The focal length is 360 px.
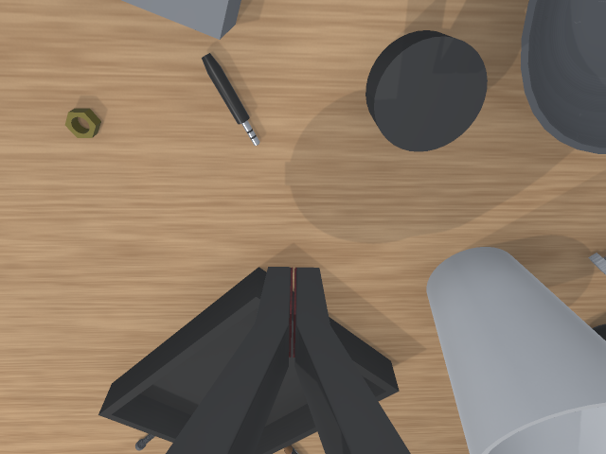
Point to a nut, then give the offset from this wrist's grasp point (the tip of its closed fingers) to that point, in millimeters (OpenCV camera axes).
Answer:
[78, 128], offset (-109, -72, 54)

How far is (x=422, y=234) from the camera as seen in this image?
0.756ft

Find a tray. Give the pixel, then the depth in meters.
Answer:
(203,369), 0.300 meters

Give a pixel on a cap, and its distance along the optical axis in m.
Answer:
[426,90], 0.158 m

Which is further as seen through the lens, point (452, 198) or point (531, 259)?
point (531, 259)

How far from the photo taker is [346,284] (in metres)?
0.254

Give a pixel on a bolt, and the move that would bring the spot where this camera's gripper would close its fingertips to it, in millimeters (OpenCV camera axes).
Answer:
[143,442], offset (-158, 196, 236)

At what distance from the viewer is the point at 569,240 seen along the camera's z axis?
238 mm

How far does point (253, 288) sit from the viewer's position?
228mm

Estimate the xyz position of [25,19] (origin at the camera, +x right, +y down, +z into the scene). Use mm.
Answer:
(-120, -90, 155)

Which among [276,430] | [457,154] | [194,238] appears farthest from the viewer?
[276,430]

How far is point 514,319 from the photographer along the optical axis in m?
0.182

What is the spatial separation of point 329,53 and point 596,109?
0.442ft

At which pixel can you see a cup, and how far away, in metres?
(517,358), 0.166 metres

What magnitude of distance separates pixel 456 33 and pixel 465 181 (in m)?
0.080

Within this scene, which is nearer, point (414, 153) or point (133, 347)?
point (414, 153)

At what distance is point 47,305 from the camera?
255 millimetres

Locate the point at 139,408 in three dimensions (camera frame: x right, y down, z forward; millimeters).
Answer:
(-142, 157, 310)

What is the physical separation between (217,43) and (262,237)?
11.2cm

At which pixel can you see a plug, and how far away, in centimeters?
[228, 95], 17.0 centimeters

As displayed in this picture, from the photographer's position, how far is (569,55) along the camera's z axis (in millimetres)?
168

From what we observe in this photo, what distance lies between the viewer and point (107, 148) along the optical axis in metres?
0.189

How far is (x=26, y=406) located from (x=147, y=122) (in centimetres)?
31.4
